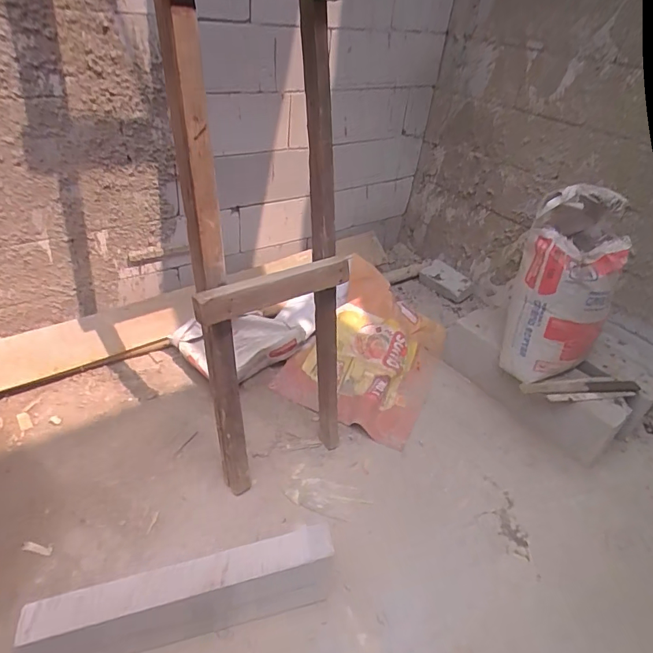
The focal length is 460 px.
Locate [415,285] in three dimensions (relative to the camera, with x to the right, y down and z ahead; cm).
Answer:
(42.7, -19.6, 219.7)

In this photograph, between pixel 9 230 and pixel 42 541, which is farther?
pixel 9 230

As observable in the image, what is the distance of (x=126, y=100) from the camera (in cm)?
133.6

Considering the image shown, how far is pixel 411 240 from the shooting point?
2326 mm

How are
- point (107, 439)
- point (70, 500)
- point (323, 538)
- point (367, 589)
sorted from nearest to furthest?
point (323, 538), point (367, 589), point (70, 500), point (107, 439)

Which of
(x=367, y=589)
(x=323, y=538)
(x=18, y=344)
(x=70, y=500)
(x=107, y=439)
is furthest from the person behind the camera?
(x=18, y=344)

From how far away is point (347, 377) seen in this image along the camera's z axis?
159.5 cm

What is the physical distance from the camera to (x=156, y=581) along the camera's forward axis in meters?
0.891

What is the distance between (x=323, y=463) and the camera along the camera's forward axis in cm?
133.5

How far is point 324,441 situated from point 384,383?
12.00 inches

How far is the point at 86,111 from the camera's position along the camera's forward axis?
1.301 m

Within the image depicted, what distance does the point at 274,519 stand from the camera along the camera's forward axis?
3.868 feet

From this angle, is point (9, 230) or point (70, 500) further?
point (9, 230)

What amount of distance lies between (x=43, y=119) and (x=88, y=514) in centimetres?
105.5

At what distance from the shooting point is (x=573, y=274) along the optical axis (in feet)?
4.231

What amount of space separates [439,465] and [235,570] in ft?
2.219

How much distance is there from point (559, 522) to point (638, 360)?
2.434 feet

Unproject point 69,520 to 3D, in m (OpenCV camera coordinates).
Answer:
(-0.643, 0.486, 1.142)

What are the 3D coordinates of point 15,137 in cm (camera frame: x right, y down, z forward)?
(-83.3, -50.6, 122.6)

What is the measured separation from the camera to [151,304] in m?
1.618

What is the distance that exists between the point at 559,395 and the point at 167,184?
1.409 metres

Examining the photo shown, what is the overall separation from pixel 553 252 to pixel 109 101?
134.2cm

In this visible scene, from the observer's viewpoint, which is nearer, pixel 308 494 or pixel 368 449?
pixel 308 494
